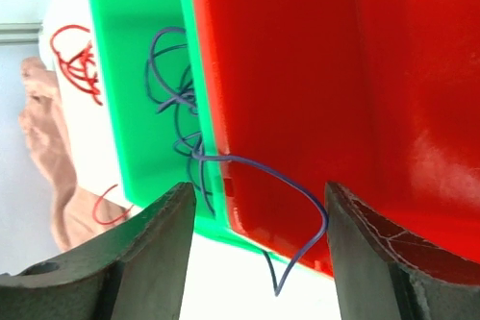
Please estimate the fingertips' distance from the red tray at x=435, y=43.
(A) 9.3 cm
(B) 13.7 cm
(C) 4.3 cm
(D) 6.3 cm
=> (A) 9.3 cm
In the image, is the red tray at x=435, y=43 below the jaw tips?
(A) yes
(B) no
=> (B) no
